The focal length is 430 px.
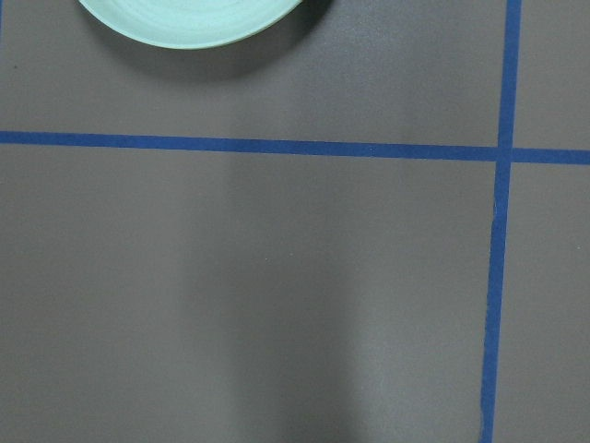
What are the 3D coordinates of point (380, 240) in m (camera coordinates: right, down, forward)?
(0.062, 0.015, 0.312)

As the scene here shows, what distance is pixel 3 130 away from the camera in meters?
0.34

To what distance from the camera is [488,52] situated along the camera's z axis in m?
0.30

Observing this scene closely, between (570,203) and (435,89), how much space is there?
0.12 meters

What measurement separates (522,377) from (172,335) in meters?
0.26

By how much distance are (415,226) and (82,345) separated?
10.91 inches

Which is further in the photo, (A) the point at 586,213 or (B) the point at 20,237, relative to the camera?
(B) the point at 20,237

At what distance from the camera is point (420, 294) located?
310mm

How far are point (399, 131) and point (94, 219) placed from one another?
244 millimetres

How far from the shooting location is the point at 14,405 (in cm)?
35.0

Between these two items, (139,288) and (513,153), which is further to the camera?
(139,288)

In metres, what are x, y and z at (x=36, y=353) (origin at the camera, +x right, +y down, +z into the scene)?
(-0.211, 0.109, 0.346)

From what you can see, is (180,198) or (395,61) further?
(180,198)

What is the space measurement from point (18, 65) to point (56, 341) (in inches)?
8.82

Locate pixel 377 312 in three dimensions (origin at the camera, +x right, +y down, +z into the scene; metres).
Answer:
(0.061, 0.068, 0.314)

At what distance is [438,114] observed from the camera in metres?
0.30

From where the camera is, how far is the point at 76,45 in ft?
1.09

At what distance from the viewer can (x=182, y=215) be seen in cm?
32.8

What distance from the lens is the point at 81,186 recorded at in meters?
0.34

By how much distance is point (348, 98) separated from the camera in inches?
12.25

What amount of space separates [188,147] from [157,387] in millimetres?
190
